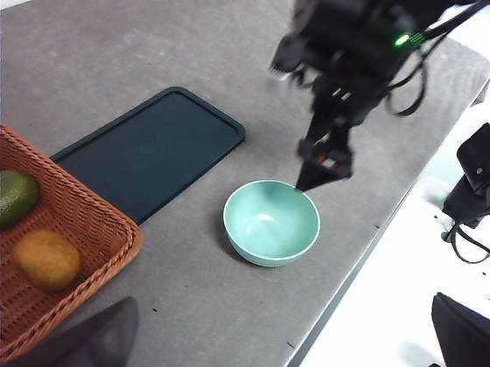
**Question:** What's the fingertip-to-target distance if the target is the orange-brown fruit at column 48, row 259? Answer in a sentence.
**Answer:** The distance separating the orange-brown fruit at column 48, row 259 from the fingertips is 0.38 metres.

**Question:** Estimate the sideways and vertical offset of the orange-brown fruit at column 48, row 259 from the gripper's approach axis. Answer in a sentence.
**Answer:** To center the orange-brown fruit at column 48, row 259 on the tool axis, the gripper moves 0.24 metres left and 0.12 metres down.

